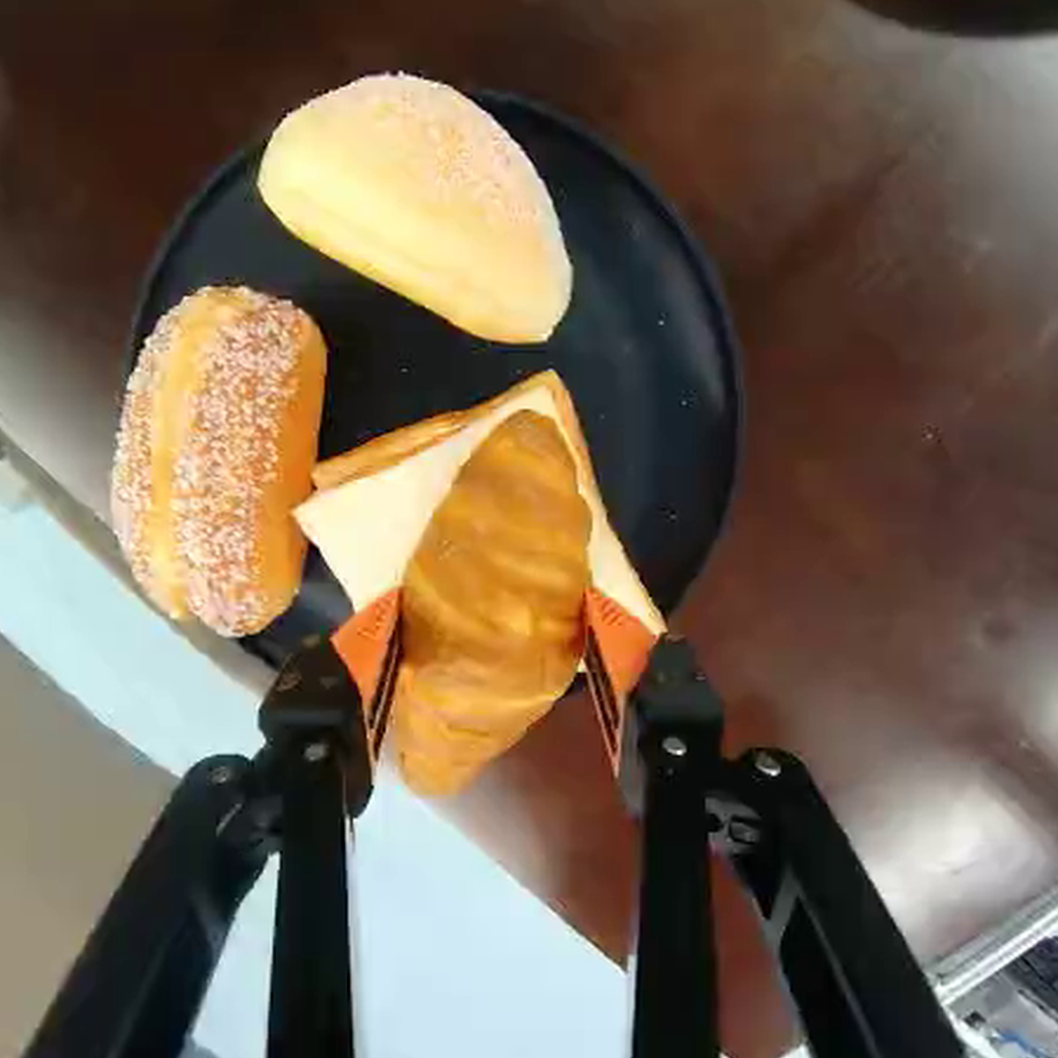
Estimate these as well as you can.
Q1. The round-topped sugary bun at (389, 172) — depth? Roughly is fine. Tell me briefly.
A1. Along the camera's viewing axis, the round-topped sugary bun at (389, 172) is 7 inches out.

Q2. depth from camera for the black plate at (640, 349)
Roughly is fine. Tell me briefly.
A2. The distance between the lens and the black plate at (640, 349) is 9 inches.

